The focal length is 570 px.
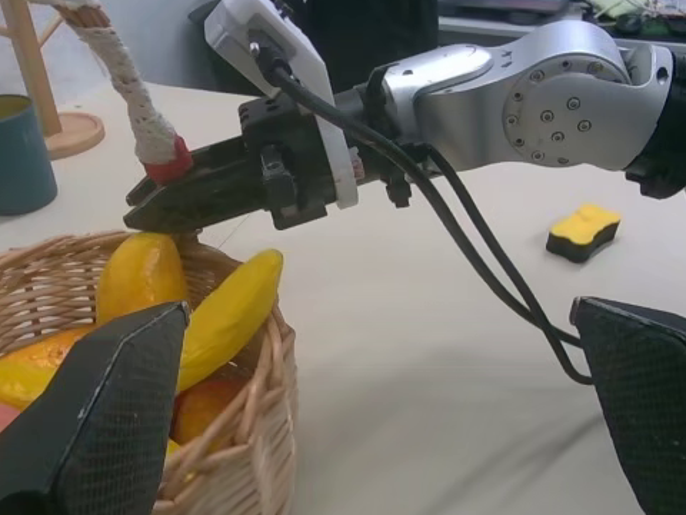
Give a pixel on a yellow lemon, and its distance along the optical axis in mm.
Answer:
(142,275), 269 mm

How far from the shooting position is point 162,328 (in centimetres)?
9.0

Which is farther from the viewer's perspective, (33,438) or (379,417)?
(379,417)

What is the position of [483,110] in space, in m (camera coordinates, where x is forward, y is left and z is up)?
(0.259, -0.063, 0.066)

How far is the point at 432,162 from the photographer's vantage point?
10.80 inches

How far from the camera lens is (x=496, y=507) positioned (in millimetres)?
287

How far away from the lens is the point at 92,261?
12.86 inches

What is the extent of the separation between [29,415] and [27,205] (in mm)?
538

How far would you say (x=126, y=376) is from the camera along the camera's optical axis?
0.239ft

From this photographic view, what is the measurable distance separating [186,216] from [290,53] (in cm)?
10.2

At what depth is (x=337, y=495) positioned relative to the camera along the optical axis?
0.946 ft

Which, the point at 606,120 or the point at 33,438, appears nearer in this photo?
the point at 33,438

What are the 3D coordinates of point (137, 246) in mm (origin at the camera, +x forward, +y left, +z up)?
(279, 103, 5)

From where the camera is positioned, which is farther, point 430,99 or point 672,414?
point 430,99

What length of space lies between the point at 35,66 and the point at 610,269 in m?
0.59

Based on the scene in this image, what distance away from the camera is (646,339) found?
0.08 m

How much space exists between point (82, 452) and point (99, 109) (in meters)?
0.80

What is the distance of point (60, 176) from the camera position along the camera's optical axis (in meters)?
0.60
